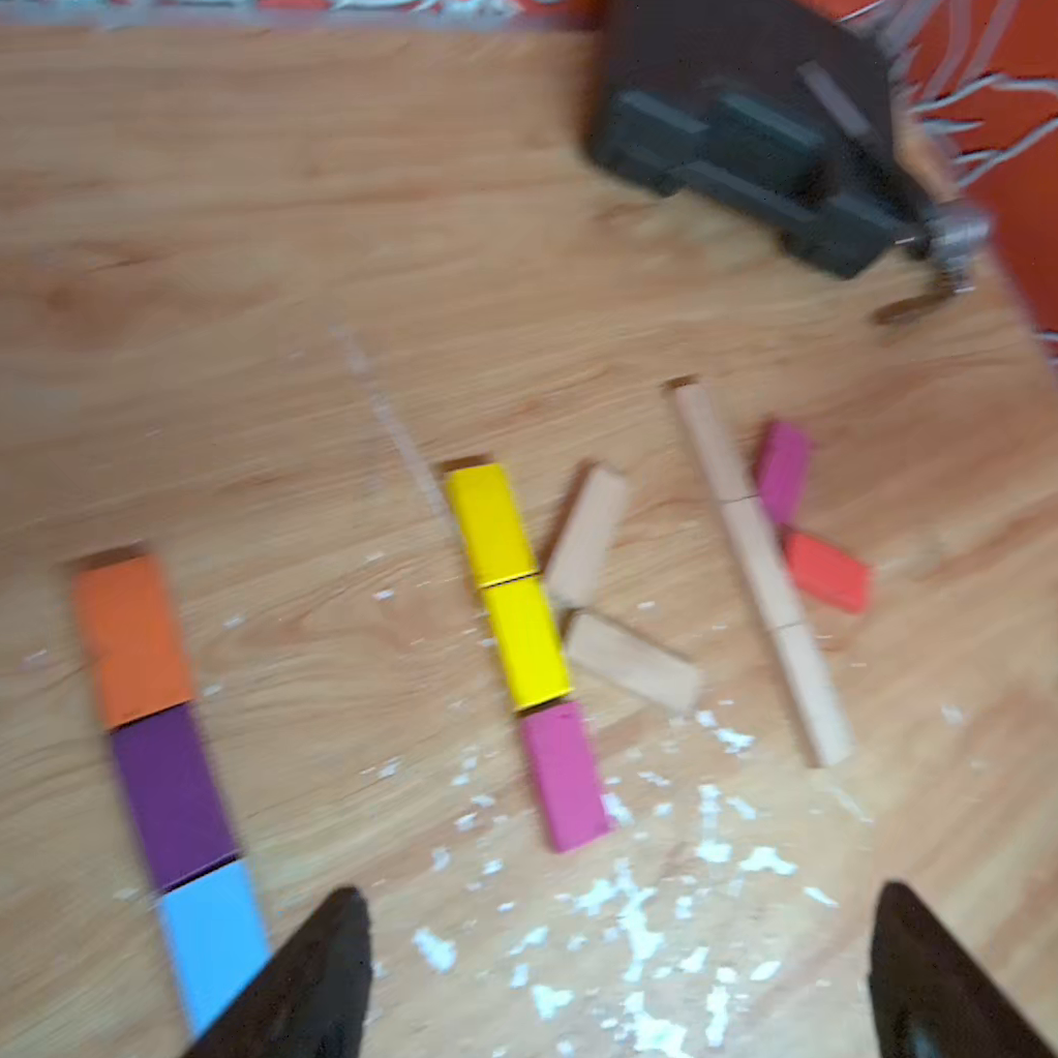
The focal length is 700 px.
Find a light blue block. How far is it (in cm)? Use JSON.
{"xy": [219, 949], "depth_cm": 26.0}
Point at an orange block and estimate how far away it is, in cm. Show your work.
Pixel: (122, 605)
Edge pixels: (111, 564), (152, 714)
Size in the image = sqrt((152 - 111)^2 + (714 - 564)^2) = 156 px
Real size: about 6.0 cm
Distance = focal length * real size / size in the image = 700 * 6.0 / 156 = 26.9 cm
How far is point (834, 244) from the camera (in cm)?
50.8
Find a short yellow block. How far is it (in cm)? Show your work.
Pixel: (516, 601)
Edge pixels: (511, 582), (544, 701)
Size in the image = sqrt((544 - 511)^2 + (701 - 582)^2) = 123 px
Real size: about 5.8 cm
Distance = focal length * real size / size in the image = 700 * 5.8 / 123 = 33.0 cm
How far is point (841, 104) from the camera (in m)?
0.495
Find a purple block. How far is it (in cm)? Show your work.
Pixel: (157, 747)
Edge pixels: (146, 717), (198, 875)
Size in the image = sqrt((198 - 146)^2 + (875 - 717)^2) = 166 px
Real size: about 6.1 cm
Distance = focal length * real size / size in the image = 700 * 6.1 / 166 = 25.7 cm
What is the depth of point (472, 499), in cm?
35.8
